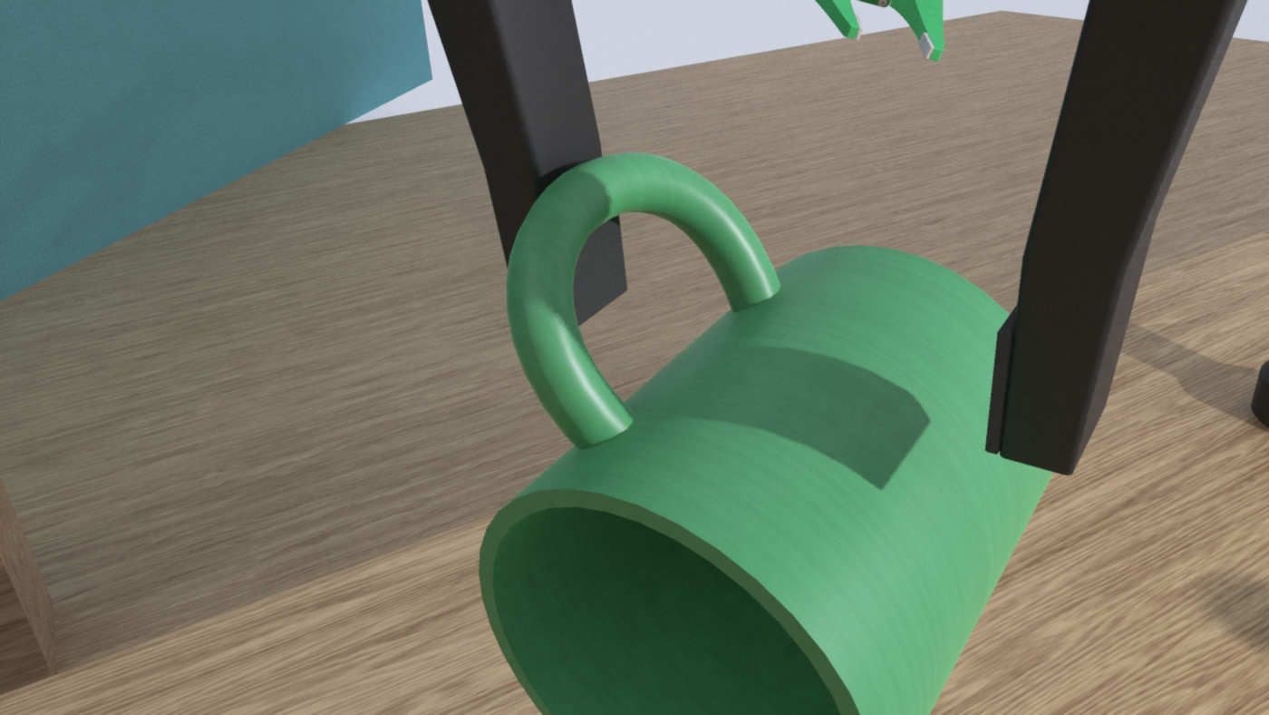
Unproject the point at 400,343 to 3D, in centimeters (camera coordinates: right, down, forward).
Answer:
(-53.8, -3.2, 226.0)

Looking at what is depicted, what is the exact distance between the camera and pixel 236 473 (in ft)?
5.926

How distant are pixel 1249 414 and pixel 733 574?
66.5cm

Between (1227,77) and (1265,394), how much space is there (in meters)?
4.207

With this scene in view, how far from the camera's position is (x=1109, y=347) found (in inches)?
4.73

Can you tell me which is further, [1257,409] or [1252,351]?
[1252,351]

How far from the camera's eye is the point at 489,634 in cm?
51.0

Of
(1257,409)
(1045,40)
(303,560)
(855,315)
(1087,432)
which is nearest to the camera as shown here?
(1087,432)

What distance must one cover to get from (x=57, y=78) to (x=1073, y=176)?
3.240m

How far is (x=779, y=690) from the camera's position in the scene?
0.182 meters

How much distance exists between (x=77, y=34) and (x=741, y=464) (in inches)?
129.32

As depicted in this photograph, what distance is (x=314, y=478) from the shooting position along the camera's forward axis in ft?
5.824

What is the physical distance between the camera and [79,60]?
9.336ft

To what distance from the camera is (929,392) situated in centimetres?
15.5

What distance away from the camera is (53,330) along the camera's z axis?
2.439 metres

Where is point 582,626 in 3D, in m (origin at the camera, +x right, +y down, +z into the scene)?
(-0.009, 0.049, 0.179)

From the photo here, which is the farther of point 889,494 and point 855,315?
point 855,315

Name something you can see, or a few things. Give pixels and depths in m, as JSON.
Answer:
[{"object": "mug", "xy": [752, 475], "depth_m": 0.133}]
